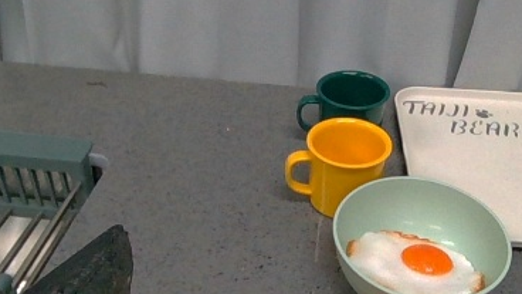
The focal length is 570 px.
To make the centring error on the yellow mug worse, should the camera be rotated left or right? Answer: left
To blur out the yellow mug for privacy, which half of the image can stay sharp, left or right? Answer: left
